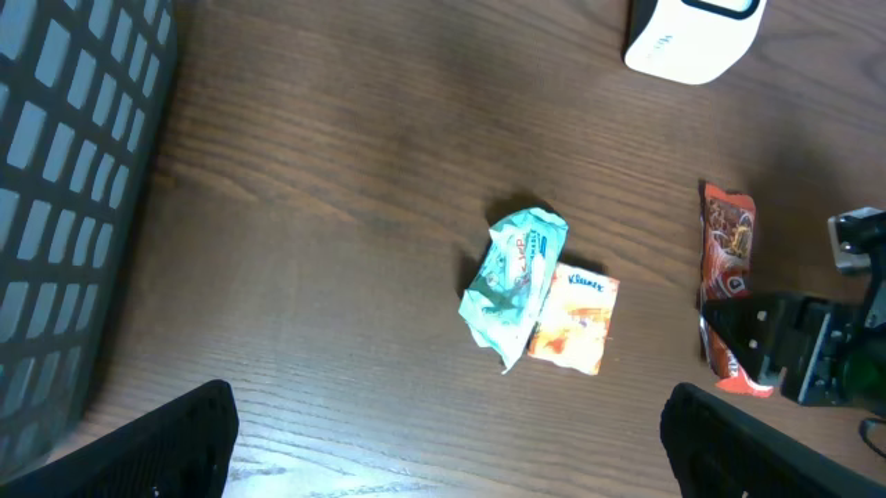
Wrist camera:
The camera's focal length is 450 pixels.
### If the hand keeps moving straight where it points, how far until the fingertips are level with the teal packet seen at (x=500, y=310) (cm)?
Estimated 19.3 centimetres.

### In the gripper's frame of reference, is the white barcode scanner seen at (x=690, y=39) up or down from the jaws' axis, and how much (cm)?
Go 6.7 centimetres up.

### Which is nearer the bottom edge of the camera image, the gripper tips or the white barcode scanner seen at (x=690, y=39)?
The gripper tips are nearer the bottom of the camera image than the white barcode scanner seen at (x=690, y=39).

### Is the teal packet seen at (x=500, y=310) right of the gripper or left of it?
Right, judging by the image.

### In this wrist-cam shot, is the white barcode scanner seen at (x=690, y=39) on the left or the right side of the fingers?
Hmm, right.

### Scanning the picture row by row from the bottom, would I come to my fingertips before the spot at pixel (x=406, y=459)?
No.

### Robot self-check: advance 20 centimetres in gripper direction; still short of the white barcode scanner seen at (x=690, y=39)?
Yes

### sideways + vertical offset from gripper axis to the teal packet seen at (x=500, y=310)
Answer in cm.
It's 3.8 centimetres right and 10.4 centimetres down in the gripper's frame.

